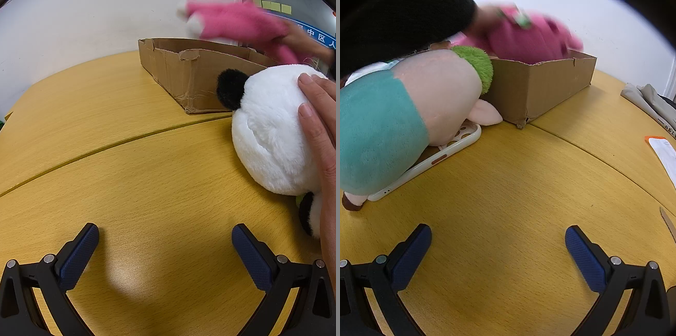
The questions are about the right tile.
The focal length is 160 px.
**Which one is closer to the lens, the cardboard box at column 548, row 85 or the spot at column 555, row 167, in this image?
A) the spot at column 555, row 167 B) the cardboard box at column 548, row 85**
A

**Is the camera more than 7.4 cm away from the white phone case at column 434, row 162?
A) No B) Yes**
B

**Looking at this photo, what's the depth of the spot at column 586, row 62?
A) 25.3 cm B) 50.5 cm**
A

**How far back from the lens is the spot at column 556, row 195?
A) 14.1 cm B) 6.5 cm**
A

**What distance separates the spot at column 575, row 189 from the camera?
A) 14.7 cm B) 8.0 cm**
A

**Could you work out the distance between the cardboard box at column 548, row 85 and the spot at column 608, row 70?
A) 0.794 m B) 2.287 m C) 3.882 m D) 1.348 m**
A

